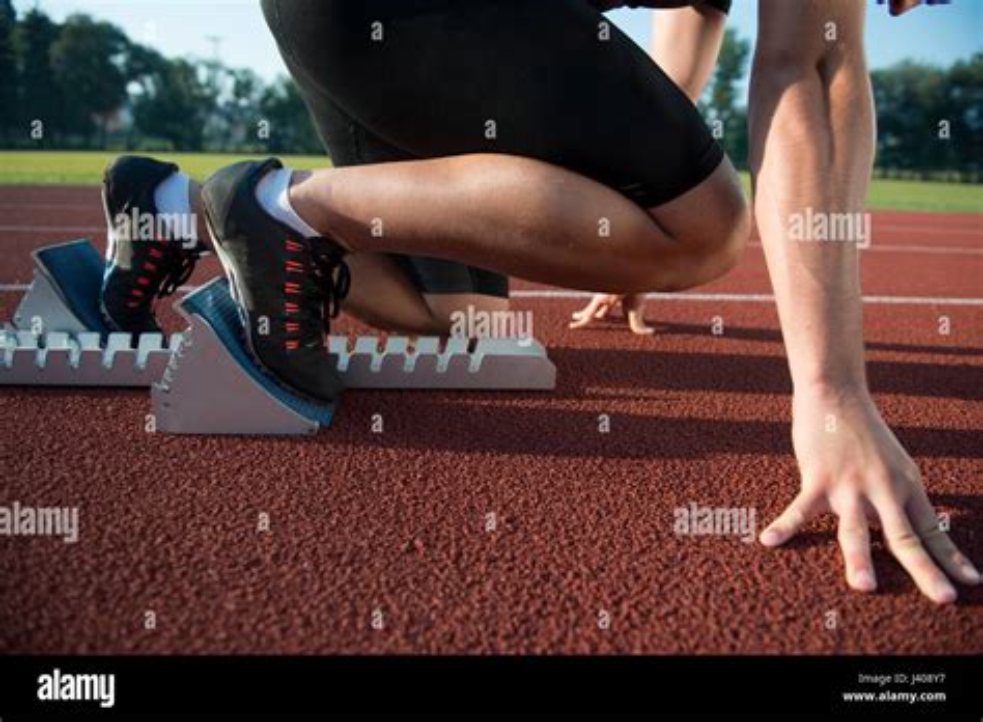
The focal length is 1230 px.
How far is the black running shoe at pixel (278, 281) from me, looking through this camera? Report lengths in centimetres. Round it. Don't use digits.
one hundred thirty centimetres
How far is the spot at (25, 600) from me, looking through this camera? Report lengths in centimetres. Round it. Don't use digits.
one hundred centimetres
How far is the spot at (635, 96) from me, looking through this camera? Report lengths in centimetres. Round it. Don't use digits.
one hundred twenty-seven centimetres
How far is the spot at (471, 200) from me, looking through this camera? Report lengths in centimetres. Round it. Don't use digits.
one hundred twenty-eight centimetres
